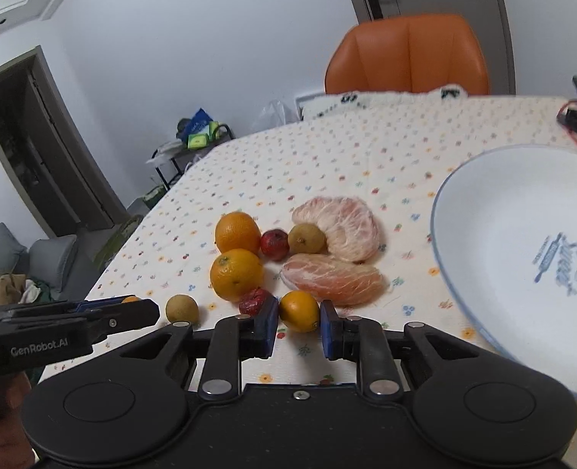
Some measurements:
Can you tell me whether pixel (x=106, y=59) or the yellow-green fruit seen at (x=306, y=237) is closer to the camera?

The yellow-green fruit seen at (x=306, y=237) is closer.

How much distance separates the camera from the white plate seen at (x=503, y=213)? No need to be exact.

I'd estimate 166 millimeters.

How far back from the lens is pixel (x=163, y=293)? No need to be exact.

The depth is 247 millimeters.

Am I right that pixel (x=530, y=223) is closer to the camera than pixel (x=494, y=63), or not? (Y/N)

Y

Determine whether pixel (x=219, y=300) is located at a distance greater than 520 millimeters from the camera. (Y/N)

N

